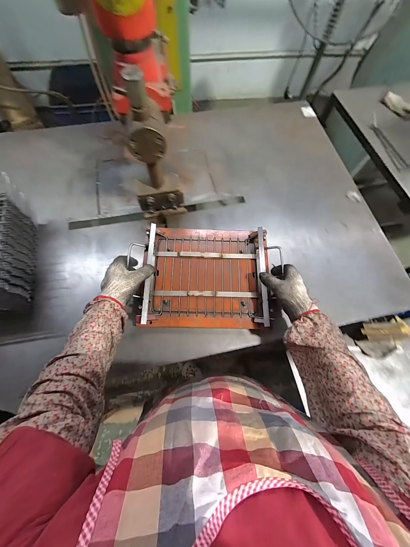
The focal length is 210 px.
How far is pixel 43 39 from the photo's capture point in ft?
5.213

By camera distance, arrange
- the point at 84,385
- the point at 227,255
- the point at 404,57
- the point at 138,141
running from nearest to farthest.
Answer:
the point at 84,385 → the point at 138,141 → the point at 227,255 → the point at 404,57

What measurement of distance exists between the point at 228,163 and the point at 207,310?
0.469 m

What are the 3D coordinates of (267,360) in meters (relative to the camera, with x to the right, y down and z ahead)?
(0.348, 0.481, 1.191)

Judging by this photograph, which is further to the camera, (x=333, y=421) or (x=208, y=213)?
(x=208, y=213)

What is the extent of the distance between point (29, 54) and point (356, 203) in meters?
2.483

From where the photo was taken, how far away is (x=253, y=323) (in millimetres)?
486

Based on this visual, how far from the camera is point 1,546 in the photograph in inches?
5.98

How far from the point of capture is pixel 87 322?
1.227 ft

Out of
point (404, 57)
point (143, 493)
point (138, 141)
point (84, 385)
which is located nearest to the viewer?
point (143, 493)

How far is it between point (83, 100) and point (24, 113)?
0.488m

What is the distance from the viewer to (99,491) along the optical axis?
18.1 centimetres

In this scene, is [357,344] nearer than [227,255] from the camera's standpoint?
No

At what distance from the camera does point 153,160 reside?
407 millimetres

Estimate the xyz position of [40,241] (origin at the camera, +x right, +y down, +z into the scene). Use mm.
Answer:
(-434, -84, 567)

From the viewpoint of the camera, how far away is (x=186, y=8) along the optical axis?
70.5 centimetres

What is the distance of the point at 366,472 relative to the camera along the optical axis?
0.832 feet

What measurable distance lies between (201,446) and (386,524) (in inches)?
6.19

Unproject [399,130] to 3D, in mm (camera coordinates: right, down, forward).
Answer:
(786, -581, 871)

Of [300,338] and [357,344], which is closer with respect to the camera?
[300,338]

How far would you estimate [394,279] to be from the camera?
0.534 m

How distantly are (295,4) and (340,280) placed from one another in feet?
3.939

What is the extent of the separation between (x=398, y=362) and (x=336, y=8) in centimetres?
132.4
